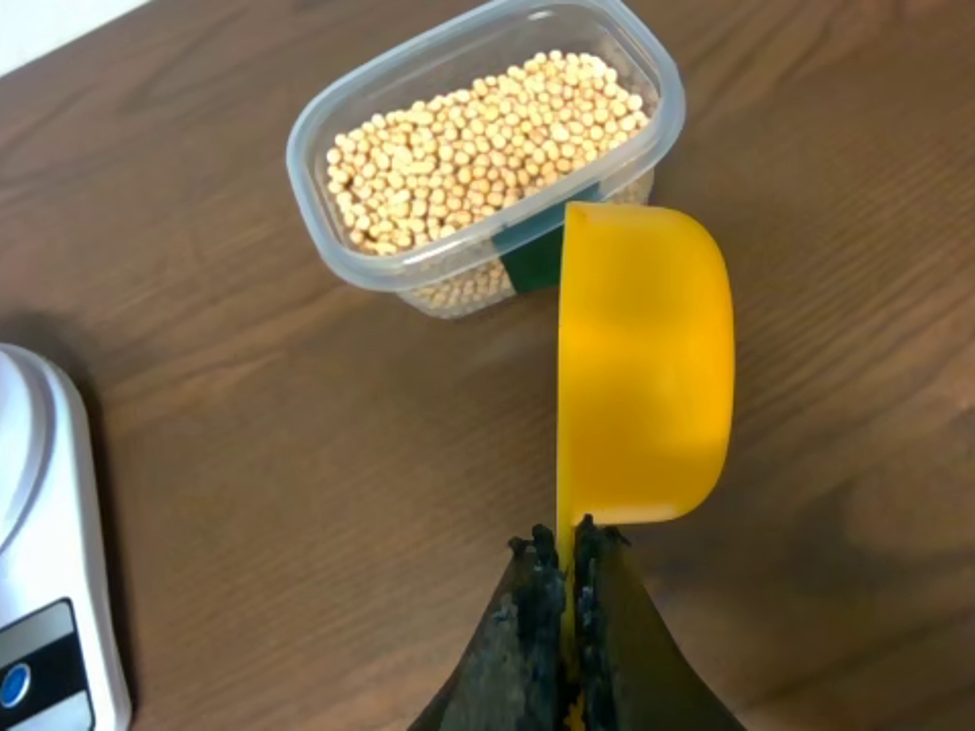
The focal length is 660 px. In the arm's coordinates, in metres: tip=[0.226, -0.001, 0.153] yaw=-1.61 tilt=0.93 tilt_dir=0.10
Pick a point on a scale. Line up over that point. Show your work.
Scale: pixel (11, 591)
Where the gripper would land: (636, 669)
Gap right in the picture ≈ -0.257 m
Gap up in the picture ≈ 0.028 m
Picture right, in the arm's axes = (cos(yaw), sin(yaw)) = (cos(-1.61), sin(-1.61)) = (-0.039, -0.999)
Picture up, in the arm's axes = (-sin(yaw), cos(yaw)) = (0.999, -0.039)
Move = gap right * picture right + gap up * picture up = -0.257 * (-0.039, -0.999) + 0.028 * (0.999, -0.039) = (0.038, 0.256) m
Target = tip + move = (0.226, -0.001) + (0.038, 0.256) = (0.264, 0.255) m
Distance to move = sqrt(0.038^2 + 0.256^2) = 0.259 m
Lined up before moving (within 0.02 m)? 0.259 >= 0.02, so no
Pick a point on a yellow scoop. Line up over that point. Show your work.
Yellow scoop: pixel (644, 366)
Where the gripper would land: (636, 669)
Gap right in the picture ≈ 0.016 m
Gap up in the picture ≈ 0.034 m
Picture right, in the arm's axes = (cos(yaw), sin(yaw)) = (cos(-1.61), sin(-1.61)) = (-0.039, -0.999)
Picture up, in the arm's axes = (-sin(yaw), cos(yaw)) = (0.999, -0.039)
Move = gap right * picture right + gap up * picture up = 0.016 * (-0.039, -0.999) + 0.034 * (0.999, -0.039) = (0.033, -0.017) m
Target = tip + move = (0.226, -0.001) + (0.033, -0.017) = (0.259, -0.018) m
Distance to move = sqrt(0.033^2 + (-0.017)^2) = 0.037 m
Lined up before moving (within 0.02 m)? 0.037 >= 0.02, so no
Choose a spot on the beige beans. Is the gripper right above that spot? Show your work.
Beige beans: pixel (480, 147)
Where the gripper would land: (636, 669)
Gap right in the picture ≈ -0.053 m
Gap up in the picture ≈ 0.203 m
Picture right, in the arm's axes = (cos(yaw), sin(yaw)) = (cos(-1.61), sin(-1.61)) = (-0.039, -0.999)
Picture up, in the arm's axes = (-sin(yaw), cos(yaw)) = (0.999, -0.039)
Move = gap right * picture right + gap up * picture up = -0.053 * (-0.039, -0.999) + 0.203 * (0.999, -0.039) = (0.205, 0.045) m
Target = tip + move = (0.226, -0.001) + (0.205, 0.045) = (0.431, 0.044) m
Distance to move = sqrt(0.205^2 + 0.045^2) = 0.210 m
Lined up (within 0.02 m)? 0.210 >= 0.02, so no
